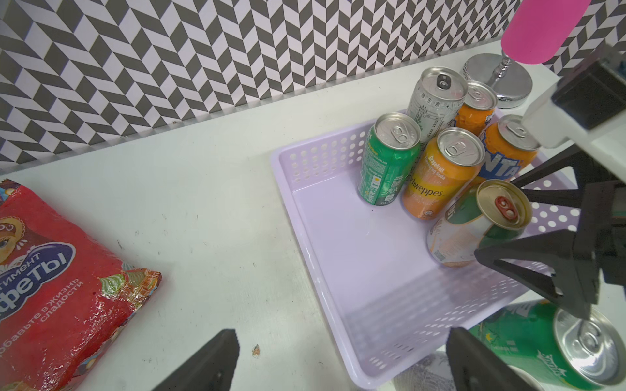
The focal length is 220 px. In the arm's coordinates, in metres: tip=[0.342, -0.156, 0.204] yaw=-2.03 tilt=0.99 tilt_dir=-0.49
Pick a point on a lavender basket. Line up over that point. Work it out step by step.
Lavender basket: pixel (394, 300)
Where the gripper would land: (325, 340)
Offset right in the image: about 0.088 m
Offset up in the image: about 0.043 m
Image right, in the arm's axes = (cos(yaw), sin(yaw)) = (cos(-2.03), sin(-2.03)) = (-0.443, -0.896)
Image up, in the arm's axes = (-sin(yaw), cos(yaw)) = (0.896, -0.443)
Move = offset right * image right + offset up * image up = 0.088 * (-0.443, -0.896) + 0.043 * (0.896, -0.443) = (0.000, -0.098) m
New position = tip + move = (0.342, -0.156) + (0.000, -0.098) = (0.342, -0.254) m
Distance to move = sqrt(0.000^2 + (-0.098)^2) = 0.098 m
Lined up before moving (within 0.02 m)? 0.098 >= 0.02, so no
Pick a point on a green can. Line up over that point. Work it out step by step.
Green can: pixel (392, 148)
Where the gripper would land: (325, 340)
Offset right in the image: about 0.071 m
Offset up in the image: about 0.175 m
Image right, in the arm's axes = (cos(yaw), sin(yaw)) = (cos(-2.03), sin(-2.03)) = (-0.443, -0.896)
Image up, in the arm's axes = (-sin(yaw), cos(yaw)) = (0.896, -0.443)
Move = offset right * image right + offset up * image up = 0.071 * (-0.443, -0.896) + 0.175 * (0.896, -0.443) = (0.125, -0.141) m
New position = tip + move = (0.342, -0.156) + (0.125, -0.141) = (0.467, -0.297) m
Distance to move = sqrt(0.125^2 + (-0.141)^2) = 0.188 m
Lined up before moving (within 0.02 m)? 0.188 >= 0.02, so no
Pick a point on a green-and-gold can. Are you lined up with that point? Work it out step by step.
Green-and-gold can: pixel (487, 217)
Where the gripper would land: (325, 340)
Offset right in the image: about 0.153 m
Offset up in the image: about 0.096 m
Image right, in the arm's axes = (cos(yaw), sin(yaw)) = (cos(-2.03), sin(-2.03)) = (-0.443, -0.896)
Image up, in the arm's axes = (-sin(yaw), cos(yaw)) = (0.896, -0.443)
Move = offset right * image right + offset up * image up = 0.153 * (-0.443, -0.896) + 0.096 * (0.896, -0.443) = (0.018, -0.180) m
New position = tip + move = (0.342, -0.156) + (0.018, -0.180) = (0.360, -0.336) m
Distance to move = sqrt(0.018^2 + (-0.180)^2) = 0.181 m
Lined up (within 0.02 m)? 0.181 >= 0.02, so no
